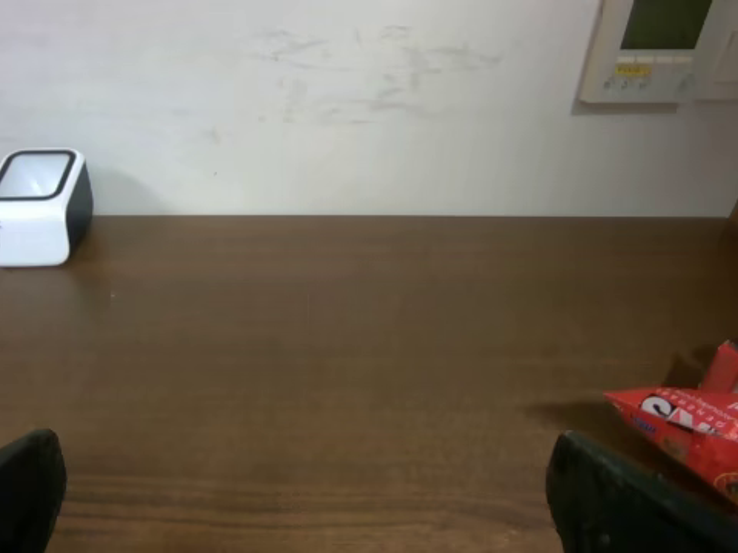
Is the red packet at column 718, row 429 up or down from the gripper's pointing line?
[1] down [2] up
1
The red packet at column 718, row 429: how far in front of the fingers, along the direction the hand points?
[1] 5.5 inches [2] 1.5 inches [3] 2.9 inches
1
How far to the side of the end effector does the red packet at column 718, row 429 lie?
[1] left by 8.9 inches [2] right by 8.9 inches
2
